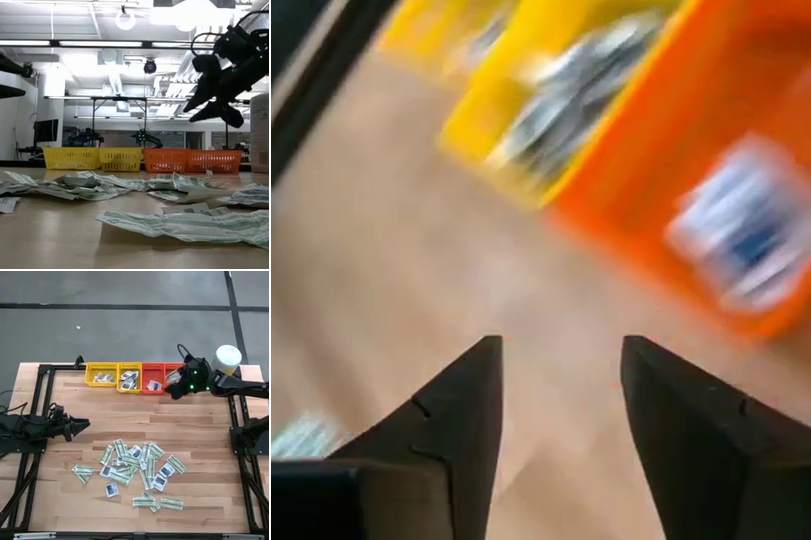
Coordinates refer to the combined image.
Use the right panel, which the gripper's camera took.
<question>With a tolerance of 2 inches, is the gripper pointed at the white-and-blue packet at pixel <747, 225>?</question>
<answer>No</answer>
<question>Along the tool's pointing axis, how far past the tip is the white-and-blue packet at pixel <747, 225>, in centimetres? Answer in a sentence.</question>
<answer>The fingertips would draw level with the white-and-blue packet at pixel <747, 225> after a forward move of 10.6 centimetres.</answer>
